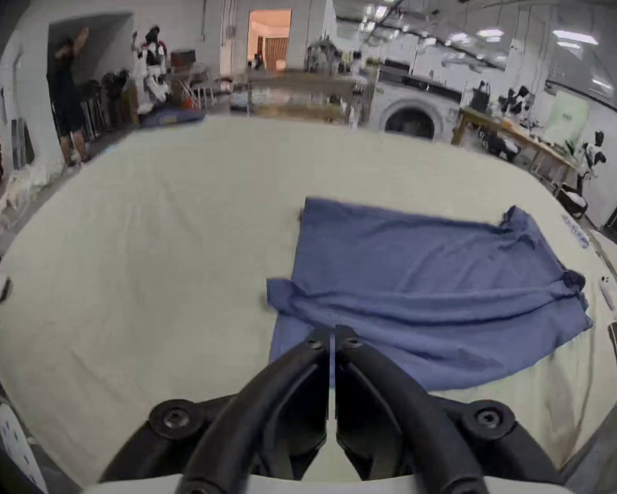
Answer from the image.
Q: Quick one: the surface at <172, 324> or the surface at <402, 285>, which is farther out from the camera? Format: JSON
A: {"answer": "surface at <402, 285>"}
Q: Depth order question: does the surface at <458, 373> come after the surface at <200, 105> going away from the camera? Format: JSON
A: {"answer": false}
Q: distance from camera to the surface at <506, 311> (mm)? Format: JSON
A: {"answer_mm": 250}
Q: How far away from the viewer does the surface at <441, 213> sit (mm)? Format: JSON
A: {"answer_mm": 411}
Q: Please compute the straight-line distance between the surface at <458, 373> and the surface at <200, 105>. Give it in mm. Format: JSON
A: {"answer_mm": 4766}
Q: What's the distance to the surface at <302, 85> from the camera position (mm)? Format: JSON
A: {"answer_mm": 1180}
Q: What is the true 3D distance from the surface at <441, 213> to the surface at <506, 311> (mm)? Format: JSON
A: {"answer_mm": 245}
